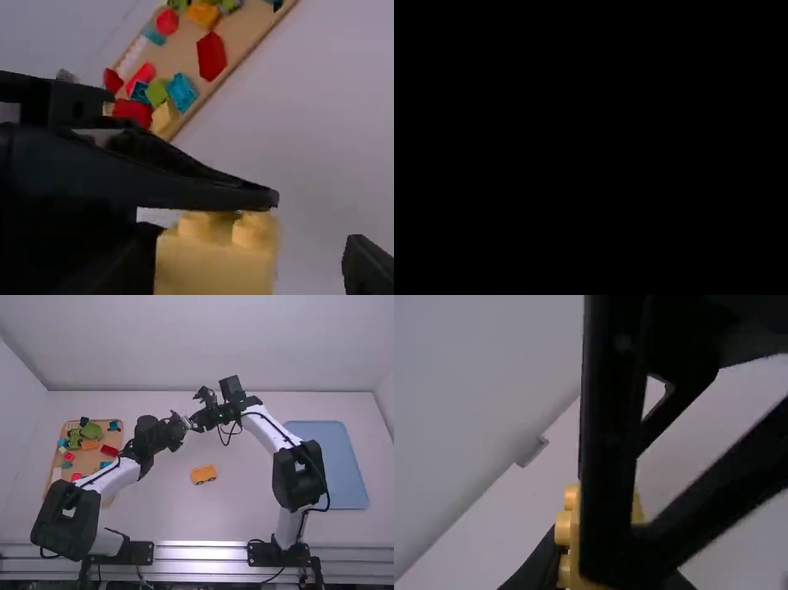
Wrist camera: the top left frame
gap fingertips the yellow block at column 214, row 275 ... 11 millimeters
